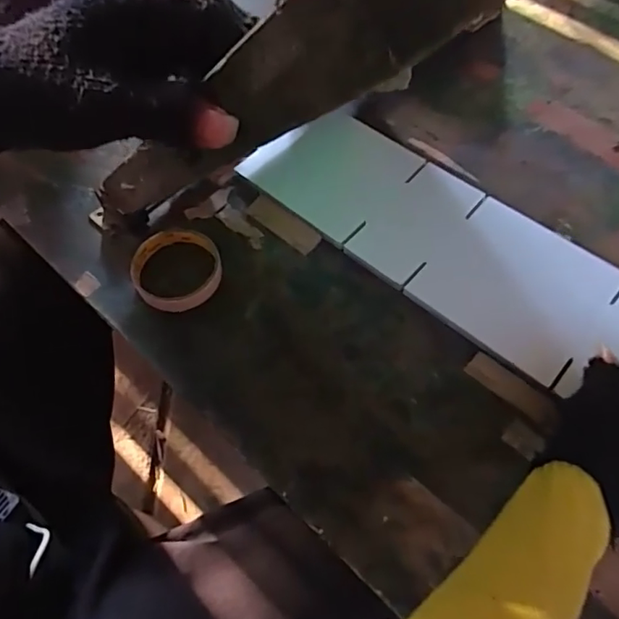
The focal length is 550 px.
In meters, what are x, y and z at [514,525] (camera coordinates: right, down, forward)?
(0.116, 0.123, 0.318)

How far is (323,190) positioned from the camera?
1.829ft

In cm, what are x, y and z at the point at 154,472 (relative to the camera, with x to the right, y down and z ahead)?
(-27.2, 28.4, 94.3)

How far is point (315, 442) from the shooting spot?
442 millimetres

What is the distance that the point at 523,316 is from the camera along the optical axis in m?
0.491

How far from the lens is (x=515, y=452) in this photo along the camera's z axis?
441mm

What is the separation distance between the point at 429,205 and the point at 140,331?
0.305 metres

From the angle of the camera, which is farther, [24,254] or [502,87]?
[502,87]

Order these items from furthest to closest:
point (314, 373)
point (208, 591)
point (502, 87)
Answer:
point (502, 87)
point (314, 373)
point (208, 591)

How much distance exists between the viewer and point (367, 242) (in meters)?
0.525

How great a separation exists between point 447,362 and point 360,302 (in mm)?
92

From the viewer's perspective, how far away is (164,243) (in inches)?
20.67

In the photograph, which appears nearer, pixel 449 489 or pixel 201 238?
pixel 449 489

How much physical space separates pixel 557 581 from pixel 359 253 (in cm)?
31.1

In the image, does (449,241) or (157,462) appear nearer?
(449,241)

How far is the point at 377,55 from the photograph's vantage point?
16.9 cm

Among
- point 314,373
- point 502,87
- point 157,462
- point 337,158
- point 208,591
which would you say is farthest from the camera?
point 157,462

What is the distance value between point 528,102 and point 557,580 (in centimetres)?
53.6

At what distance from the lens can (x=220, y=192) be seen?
0.567 metres

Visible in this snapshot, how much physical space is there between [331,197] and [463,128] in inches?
7.34

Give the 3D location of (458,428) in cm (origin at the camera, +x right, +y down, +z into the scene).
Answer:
(12.0, 9.6, 45.1)

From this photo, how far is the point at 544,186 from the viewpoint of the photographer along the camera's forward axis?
1.888ft

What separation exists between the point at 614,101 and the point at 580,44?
10.4cm
